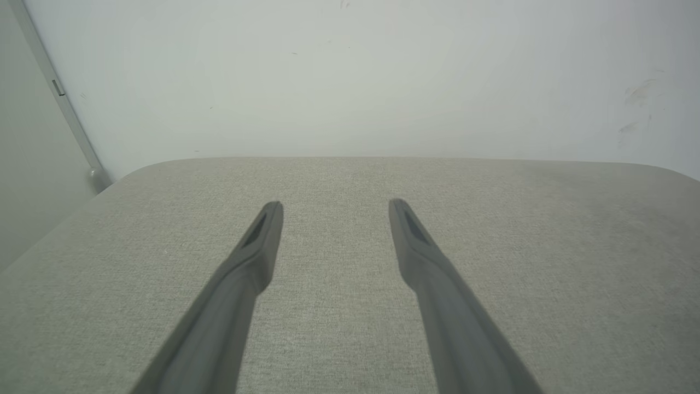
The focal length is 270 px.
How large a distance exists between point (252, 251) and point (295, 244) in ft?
0.731

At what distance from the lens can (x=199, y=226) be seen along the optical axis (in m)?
0.322

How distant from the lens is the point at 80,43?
0.571 m

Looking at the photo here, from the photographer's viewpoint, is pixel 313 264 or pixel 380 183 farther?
pixel 380 183

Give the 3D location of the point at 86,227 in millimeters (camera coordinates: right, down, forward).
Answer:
(-338, 52, 331)

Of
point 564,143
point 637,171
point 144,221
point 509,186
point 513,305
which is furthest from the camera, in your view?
point 564,143

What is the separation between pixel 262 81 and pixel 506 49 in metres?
0.546

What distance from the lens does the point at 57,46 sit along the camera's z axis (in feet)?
1.877

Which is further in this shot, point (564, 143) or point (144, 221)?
point (564, 143)

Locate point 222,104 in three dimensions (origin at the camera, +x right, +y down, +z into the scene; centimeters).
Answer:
(-30.3, -20.1, 64.3)

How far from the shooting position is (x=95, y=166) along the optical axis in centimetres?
72.7

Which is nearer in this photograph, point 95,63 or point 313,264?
point 313,264

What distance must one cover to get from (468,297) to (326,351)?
7.00 inches

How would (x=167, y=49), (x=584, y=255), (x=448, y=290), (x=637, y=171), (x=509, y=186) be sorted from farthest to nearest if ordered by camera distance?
(x=167, y=49)
(x=637, y=171)
(x=509, y=186)
(x=584, y=255)
(x=448, y=290)

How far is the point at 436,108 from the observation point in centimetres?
64.4

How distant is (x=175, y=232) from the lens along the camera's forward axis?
312mm

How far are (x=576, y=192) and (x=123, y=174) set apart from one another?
1.069 metres

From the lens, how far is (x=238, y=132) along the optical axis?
68.2cm

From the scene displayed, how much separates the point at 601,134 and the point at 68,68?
1349 millimetres

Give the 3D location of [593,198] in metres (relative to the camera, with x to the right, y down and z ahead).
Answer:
(0.358, 0.017, 0.380)

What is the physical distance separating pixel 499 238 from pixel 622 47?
0.647 metres

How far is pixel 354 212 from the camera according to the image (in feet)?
1.135

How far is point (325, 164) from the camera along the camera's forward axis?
47.8cm
